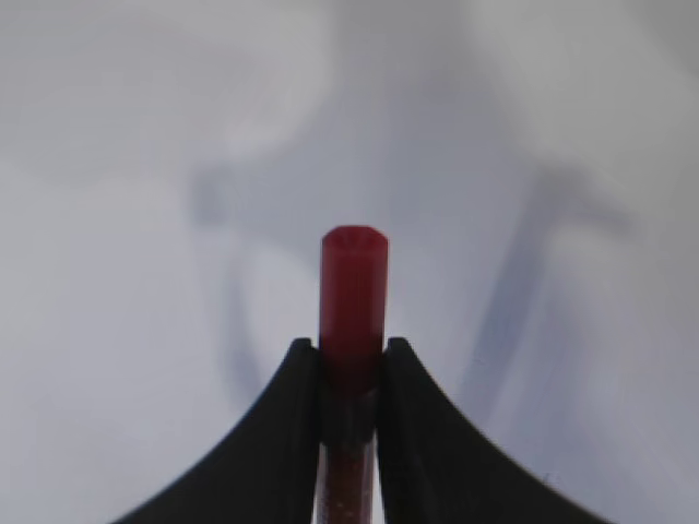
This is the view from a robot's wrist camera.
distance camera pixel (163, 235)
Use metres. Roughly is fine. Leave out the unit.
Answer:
0.22
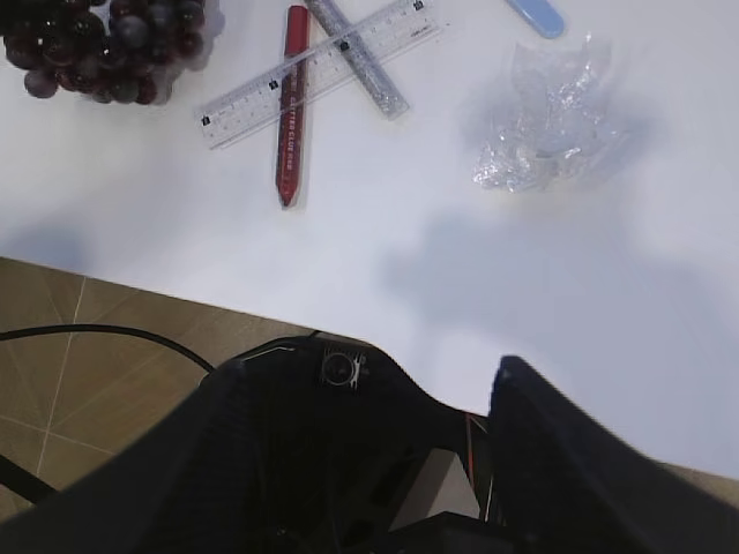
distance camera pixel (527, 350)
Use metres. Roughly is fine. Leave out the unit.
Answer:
0.31
